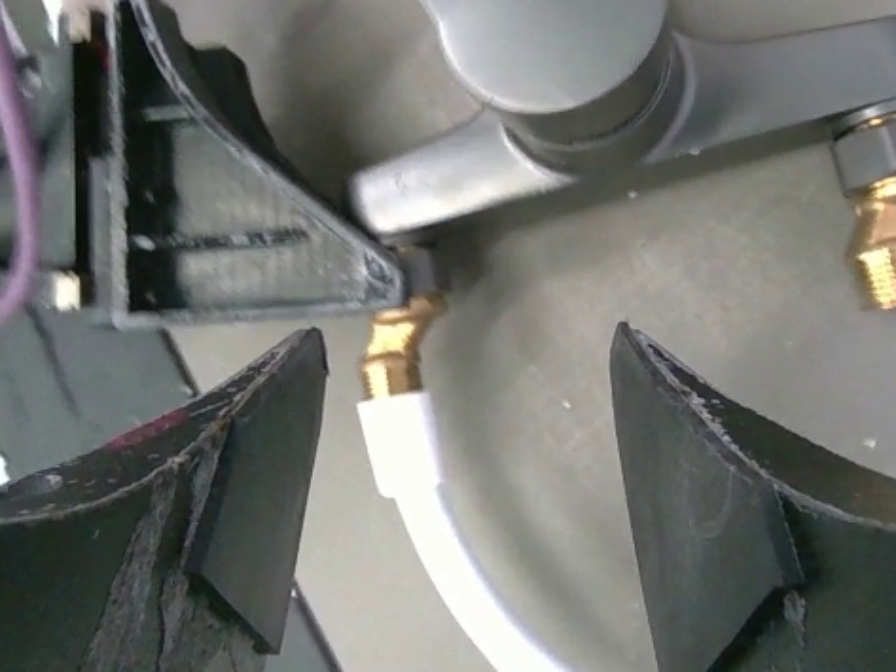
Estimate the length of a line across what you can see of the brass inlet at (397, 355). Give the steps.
Actual size ≈ 3.1 cm
Endpoints: (385, 397), (414, 297)
Apparent size = √((414 − 385)² + (397 − 297)²) = 104 px
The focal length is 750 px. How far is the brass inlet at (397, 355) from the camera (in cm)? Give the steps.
Depth = focal length × actual size / apparent size = 750 × 3.1 / 104 = 22.4 cm
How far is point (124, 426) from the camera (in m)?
0.33
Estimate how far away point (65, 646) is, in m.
0.06
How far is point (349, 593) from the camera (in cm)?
27.3
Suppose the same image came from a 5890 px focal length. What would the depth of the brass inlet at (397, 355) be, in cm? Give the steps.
Depth = focal length × actual size / apparent size = 5890 × 3.1 / 104 = 175.6 cm
